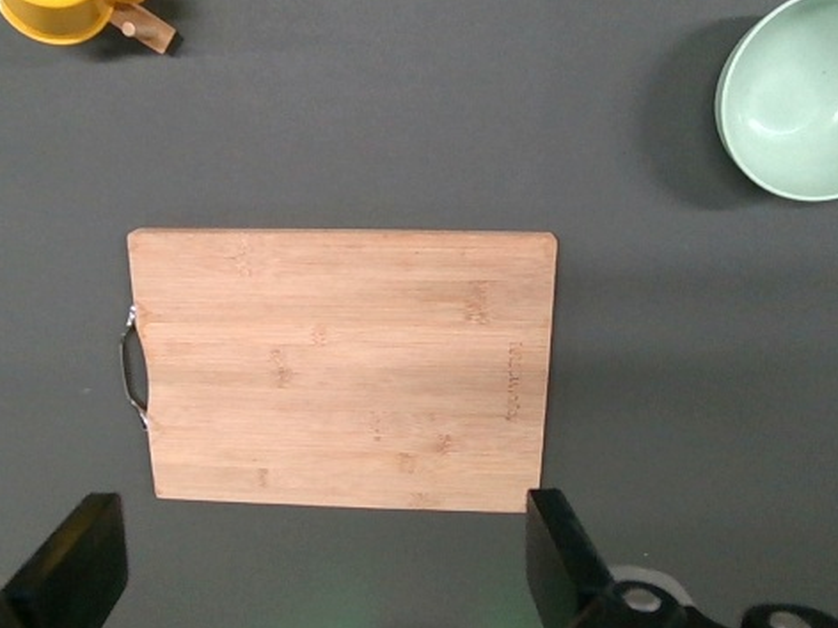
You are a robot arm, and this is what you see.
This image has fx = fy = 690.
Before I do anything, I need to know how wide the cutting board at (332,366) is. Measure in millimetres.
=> It measures about 325 mm.
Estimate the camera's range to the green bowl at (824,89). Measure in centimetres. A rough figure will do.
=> Depth: 47 cm.
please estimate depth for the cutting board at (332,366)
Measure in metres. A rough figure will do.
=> Depth: 0.55 m.
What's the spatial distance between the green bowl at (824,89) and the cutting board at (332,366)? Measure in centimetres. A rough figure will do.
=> Somewhere around 41 cm.
